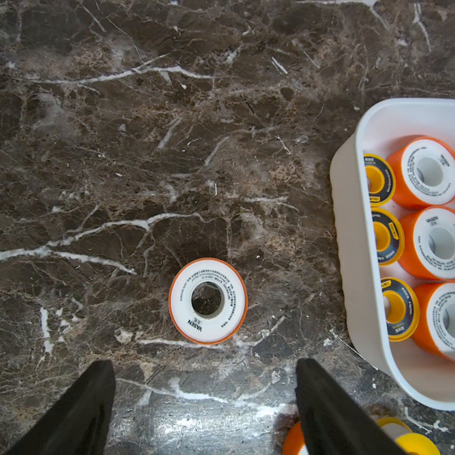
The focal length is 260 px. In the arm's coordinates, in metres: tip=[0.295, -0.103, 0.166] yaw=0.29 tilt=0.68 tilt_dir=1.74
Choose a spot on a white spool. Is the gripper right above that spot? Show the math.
White spool: pixel (207, 329)
Where the gripper would land: (188, 320)
Offset right in the picture ~ 0.017 m
Offset up in the picture ~ -0.007 m
Picture right, in the arm's axes = (cos(yaw), sin(yaw)) = (cos(0.29), sin(0.29)) = (0.958, 0.286)
Picture up, in the arm's axes = (-sin(yaw), cos(yaw)) = (-0.286, 0.958)
Move = offset right * picture right + offset up * picture up = 0.017 * (0.958, 0.286) + (-0.007) * (-0.286, 0.958) = (0.018, -0.002) m
Target = tip + move = (0.295, -0.103) + (0.018, -0.002) = (0.313, -0.105) m
Distance to move = sqrt(0.018**2 + (-0.002)**2) = 0.018 m
Lined up (within 0.02 m)? 0.018 < 0.02, so yes
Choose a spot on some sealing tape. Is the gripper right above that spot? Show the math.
Sealing tape: pixel (427, 166)
Where the gripper would land: (188, 320)
Offset right in the picture ~ 0.252 m
Offset up in the picture ~ 0.144 m
Picture right, in the arm's axes = (cos(yaw), sin(yaw)) = (cos(0.29), sin(0.29)) = (0.958, 0.286)
Picture up, in the arm's axes = (-sin(yaw), cos(yaw)) = (-0.286, 0.958)
Move = offset right * picture right + offset up * picture up = 0.252 * (0.958, 0.286) + 0.144 * (-0.286, 0.958) = (0.200, 0.210) m
Target = tip + move = (0.295, -0.103) + (0.200, 0.210) = (0.495, 0.107) m
Distance to move = sqrt(0.200**2 + 0.210**2) = 0.290 m
Lined up (within 0.02 m)? 0.290 >= 0.02, so no
